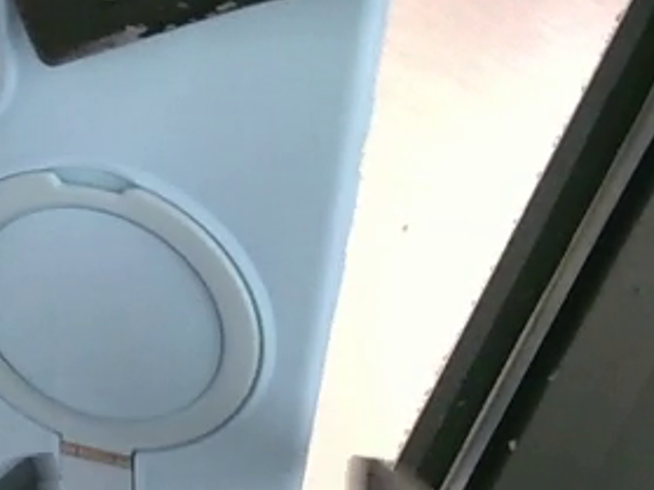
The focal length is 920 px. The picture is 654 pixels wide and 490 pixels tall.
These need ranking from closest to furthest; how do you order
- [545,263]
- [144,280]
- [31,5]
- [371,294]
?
[31,5], [144,280], [371,294], [545,263]

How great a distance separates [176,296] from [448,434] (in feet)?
0.562

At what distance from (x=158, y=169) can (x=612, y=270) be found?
20.4cm

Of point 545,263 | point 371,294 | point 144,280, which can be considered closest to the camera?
point 144,280

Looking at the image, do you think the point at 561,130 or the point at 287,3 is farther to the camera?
the point at 561,130

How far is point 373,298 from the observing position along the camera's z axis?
0.867 feet

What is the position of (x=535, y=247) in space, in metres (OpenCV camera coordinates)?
(0.061, 0.002, 0.287)

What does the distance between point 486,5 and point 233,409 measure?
15.3 cm

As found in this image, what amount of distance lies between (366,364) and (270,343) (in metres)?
0.128

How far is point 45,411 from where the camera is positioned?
0.155 meters

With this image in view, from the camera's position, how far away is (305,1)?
0.118 meters

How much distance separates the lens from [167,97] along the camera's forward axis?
125 mm

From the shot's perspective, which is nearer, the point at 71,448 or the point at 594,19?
the point at 71,448

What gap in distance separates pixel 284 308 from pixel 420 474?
167 mm

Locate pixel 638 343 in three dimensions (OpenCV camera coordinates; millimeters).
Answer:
(100, 33, 310)

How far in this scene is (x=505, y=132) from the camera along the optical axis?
0.271m

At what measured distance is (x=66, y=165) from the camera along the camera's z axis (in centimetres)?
13.2

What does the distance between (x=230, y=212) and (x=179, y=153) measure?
1.1 cm

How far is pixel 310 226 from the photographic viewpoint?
13.3 centimetres

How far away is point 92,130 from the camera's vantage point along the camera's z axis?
129 mm

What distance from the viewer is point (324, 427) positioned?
0.267 metres

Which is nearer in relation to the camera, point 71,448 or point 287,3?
point 287,3

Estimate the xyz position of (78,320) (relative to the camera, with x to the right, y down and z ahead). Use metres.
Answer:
(-0.040, 0.012, 0.145)
